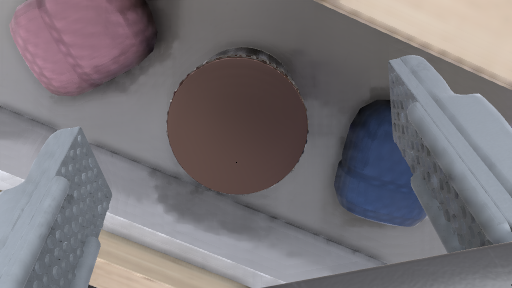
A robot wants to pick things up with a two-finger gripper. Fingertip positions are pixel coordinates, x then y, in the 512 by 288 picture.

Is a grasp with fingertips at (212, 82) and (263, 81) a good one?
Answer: No

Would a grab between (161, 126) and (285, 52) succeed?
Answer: Yes

